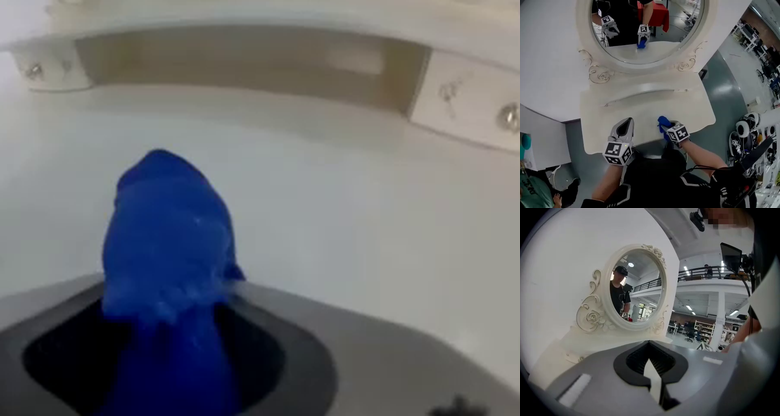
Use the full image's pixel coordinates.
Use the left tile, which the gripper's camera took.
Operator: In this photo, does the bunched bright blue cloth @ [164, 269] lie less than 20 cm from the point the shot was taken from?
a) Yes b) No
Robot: a
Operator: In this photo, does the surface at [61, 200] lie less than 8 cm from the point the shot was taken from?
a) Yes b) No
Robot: b
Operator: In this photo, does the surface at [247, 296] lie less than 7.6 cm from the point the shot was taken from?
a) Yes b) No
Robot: b
